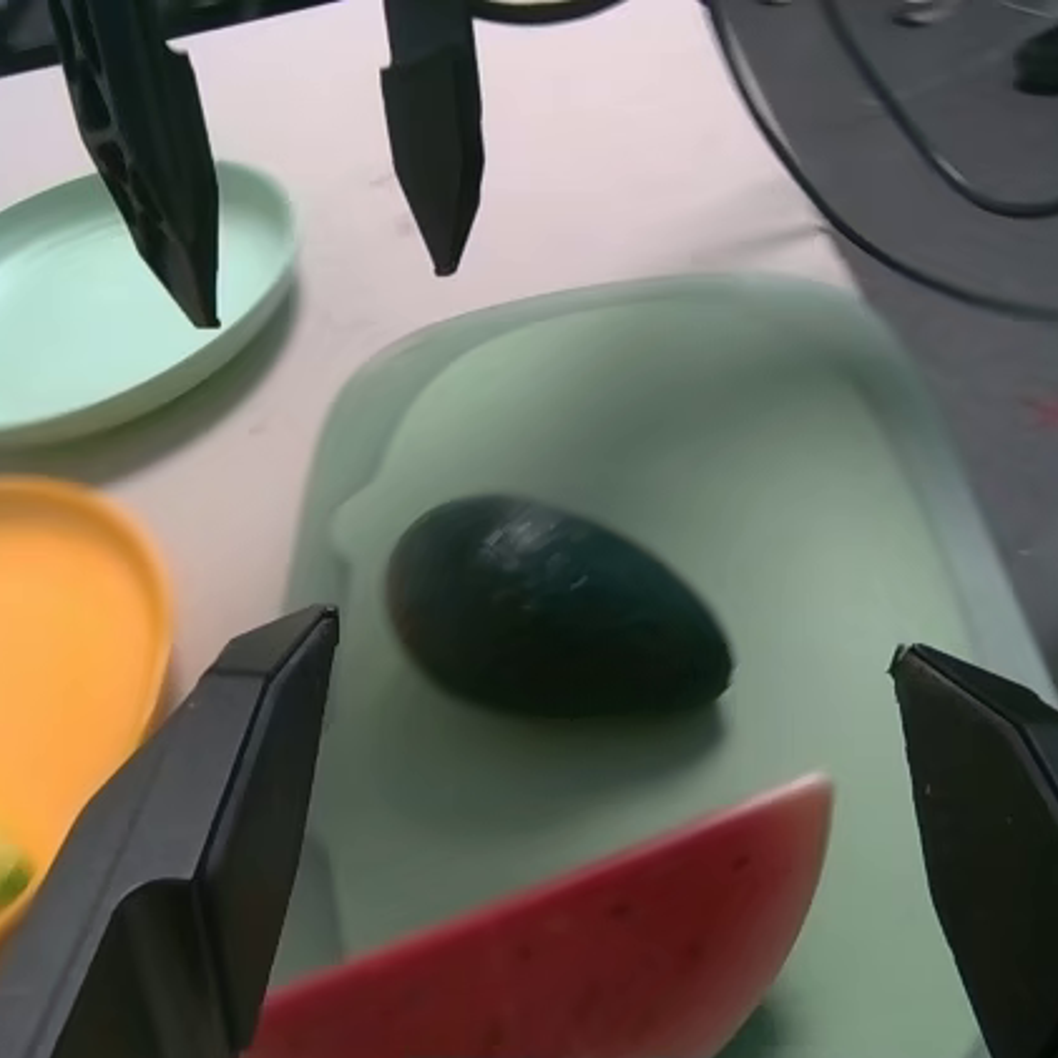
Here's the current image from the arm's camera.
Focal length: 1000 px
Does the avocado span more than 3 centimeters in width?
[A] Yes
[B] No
[A]
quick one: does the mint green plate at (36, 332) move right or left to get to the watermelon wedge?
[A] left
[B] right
[B]
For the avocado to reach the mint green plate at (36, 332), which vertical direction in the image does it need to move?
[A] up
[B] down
[A]
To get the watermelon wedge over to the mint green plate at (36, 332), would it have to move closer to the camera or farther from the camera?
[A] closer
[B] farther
[B]
